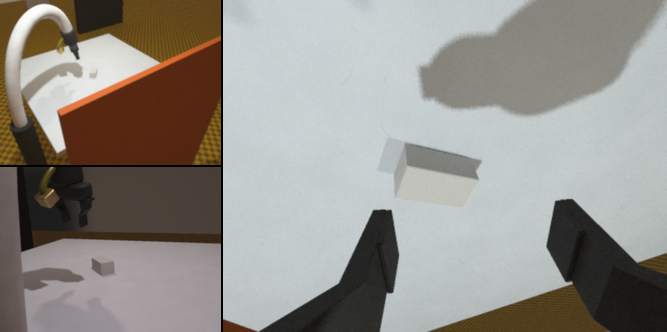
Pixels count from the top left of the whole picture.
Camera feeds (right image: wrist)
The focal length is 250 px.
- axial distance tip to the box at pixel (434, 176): 11.4cm.
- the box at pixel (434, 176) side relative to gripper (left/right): Left.
